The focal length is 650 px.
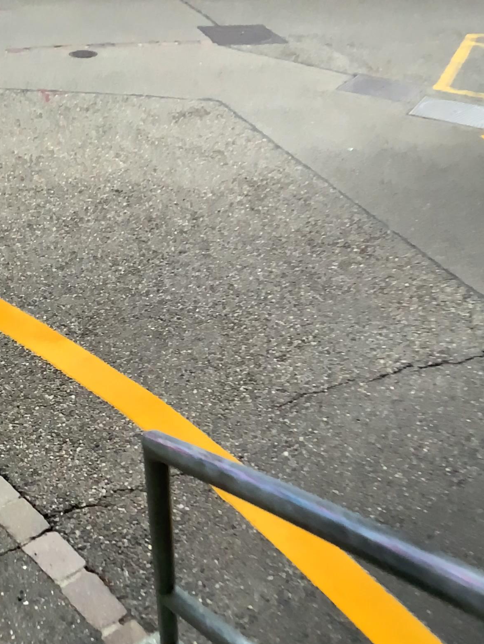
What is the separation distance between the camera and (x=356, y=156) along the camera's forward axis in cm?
466

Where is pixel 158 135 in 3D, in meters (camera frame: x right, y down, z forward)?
(-0.62, -1.39, 4.88)

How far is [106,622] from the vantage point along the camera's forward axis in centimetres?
185

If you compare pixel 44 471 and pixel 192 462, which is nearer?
pixel 192 462

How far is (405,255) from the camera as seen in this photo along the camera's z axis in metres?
3.57

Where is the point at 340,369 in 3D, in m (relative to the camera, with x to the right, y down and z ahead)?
(0.42, 0.20, 2.78)

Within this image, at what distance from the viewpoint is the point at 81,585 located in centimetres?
195

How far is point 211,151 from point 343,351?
2333mm

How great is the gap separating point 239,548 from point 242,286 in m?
1.51

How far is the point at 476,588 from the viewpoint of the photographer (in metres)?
0.59

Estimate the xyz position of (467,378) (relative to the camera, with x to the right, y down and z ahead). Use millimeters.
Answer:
(947, 240, 2719)

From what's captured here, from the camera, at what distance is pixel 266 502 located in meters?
0.79

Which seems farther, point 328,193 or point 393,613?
point 328,193

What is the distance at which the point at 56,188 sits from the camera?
13.5 feet

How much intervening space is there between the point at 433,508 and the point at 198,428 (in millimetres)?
892

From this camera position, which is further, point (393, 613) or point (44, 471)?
point (44, 471)

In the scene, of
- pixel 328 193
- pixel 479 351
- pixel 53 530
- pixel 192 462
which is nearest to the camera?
pixel 192 462

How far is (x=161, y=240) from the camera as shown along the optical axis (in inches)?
143

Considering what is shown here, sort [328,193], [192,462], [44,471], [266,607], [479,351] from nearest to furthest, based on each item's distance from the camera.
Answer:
[192,462] → [266,607] → [44,471] → [479,351] → [328,193]

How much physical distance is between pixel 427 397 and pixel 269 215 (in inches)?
66.1

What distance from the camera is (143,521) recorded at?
7.07 feet

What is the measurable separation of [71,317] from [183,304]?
519mm

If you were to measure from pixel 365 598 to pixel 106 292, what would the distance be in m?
1.90
